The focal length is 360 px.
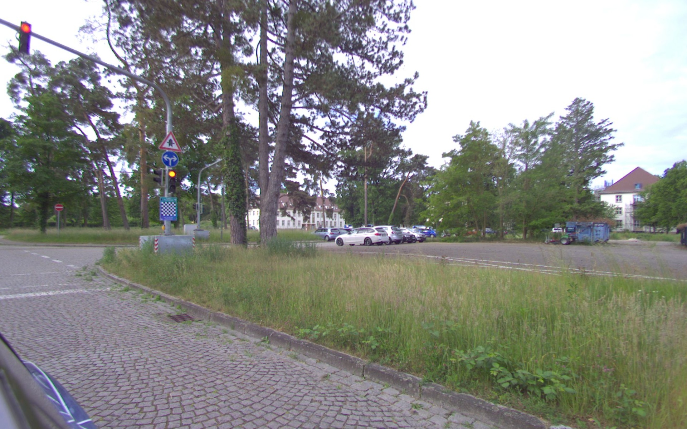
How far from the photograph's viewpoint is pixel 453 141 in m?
31.9

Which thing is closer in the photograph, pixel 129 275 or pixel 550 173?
pixel 129 275

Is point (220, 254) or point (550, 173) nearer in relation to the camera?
point (220, 254)

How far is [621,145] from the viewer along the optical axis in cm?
7341

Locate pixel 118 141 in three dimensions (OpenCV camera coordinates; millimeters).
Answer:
(-23258, -7371, 37889)

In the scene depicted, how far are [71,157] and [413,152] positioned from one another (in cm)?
3564

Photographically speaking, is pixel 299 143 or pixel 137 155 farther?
pixel 137 155

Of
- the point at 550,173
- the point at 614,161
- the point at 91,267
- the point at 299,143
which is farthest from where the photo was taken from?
the point at 614,161

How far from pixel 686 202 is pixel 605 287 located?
71057mm

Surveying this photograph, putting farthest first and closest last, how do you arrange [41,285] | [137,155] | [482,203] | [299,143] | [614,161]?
[614,161]
[137,155]
[482,203]
[299,143]
[41,285]

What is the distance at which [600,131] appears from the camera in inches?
3006

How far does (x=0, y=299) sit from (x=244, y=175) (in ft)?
32.4

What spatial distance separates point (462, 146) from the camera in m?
30.5

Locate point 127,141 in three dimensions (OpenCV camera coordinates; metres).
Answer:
(-22.61, -7.54, 38.24)

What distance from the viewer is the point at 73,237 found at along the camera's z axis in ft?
101

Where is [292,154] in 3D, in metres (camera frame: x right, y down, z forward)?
(-2.74, -3.41, 21.47)

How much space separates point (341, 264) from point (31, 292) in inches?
294

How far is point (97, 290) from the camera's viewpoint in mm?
8773

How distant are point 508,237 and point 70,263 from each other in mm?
34333

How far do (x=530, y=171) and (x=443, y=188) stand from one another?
7.08 meters

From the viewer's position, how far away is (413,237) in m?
31.5

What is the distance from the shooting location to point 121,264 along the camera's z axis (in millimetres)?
10889

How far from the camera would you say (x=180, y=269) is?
945cm
